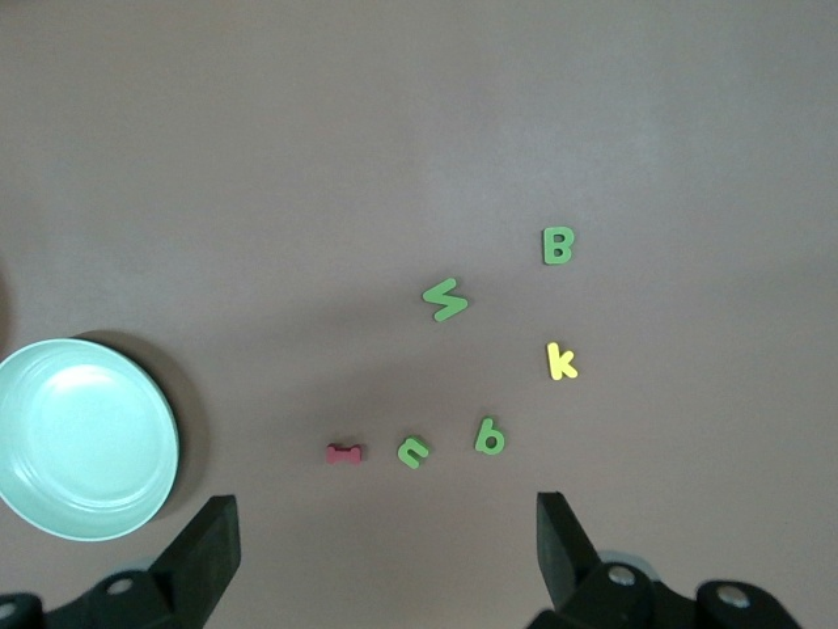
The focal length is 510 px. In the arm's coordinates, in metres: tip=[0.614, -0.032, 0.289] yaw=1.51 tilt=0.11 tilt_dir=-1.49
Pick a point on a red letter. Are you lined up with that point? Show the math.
Red letter: at (345, 455)
Going straight down, the gripper lands at: (441, 339)
Offset right in the picture ≈ -0.090 m
Offset up in the picture ≈ -0.107 m
Picture right, in the arm's axes = (cos(yaw), sin(yaw)) = (cos(1.51), sin(1.51)) = (0.061, 0.998)
Picture up, in the arm's axes = (-sin(yaw), cos(yaw)) = (-0.998, 0.061)
Move = offset right × picture right + offset up × picture up = -0.090 × (0.061, 0.998) + (-0.107) × (-0.998, 0.061) = (0.101, -0.096) m
Goal = tip + move = (0.614, -0.032) + (0.101, -0.096) = (0.715, -0.128) m
Distance to move = √(0.101² + (-0.096)²) = 0.139 m
Lined up (within 0.02 m)? 0.139 ≥ 0.02, so no
